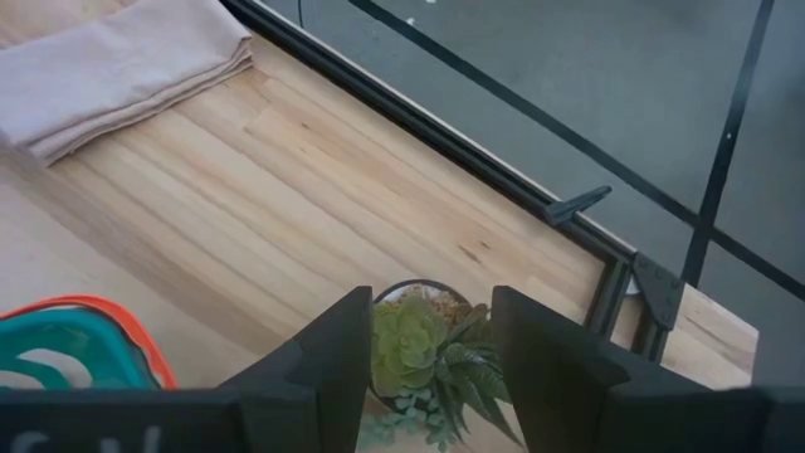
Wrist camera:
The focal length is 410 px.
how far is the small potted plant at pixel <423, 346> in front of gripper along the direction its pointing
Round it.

Something like 14cm.

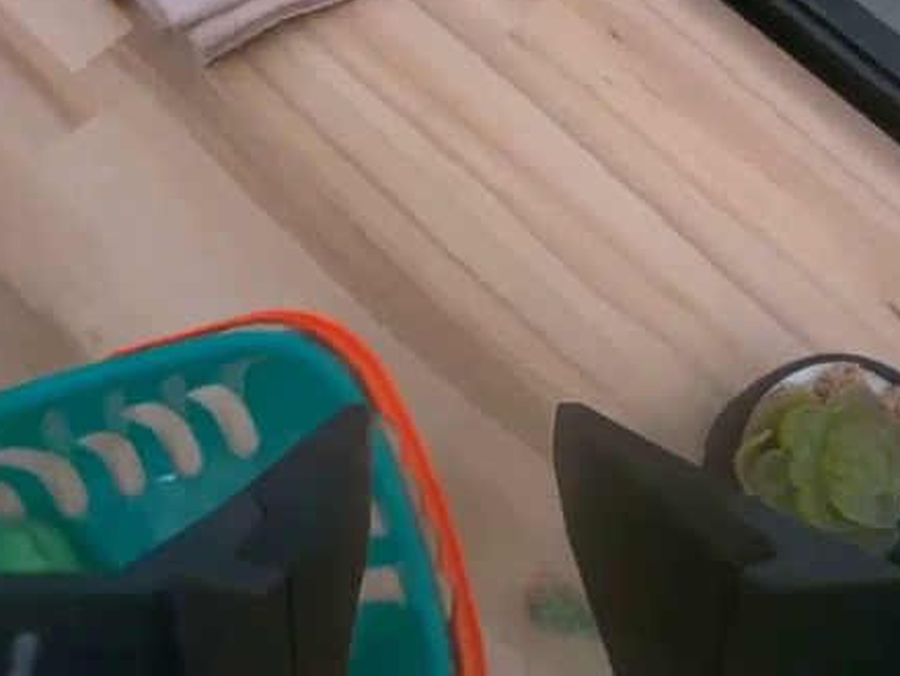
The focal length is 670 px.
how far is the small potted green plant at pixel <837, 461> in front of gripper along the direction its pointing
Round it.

Something like 11cm.

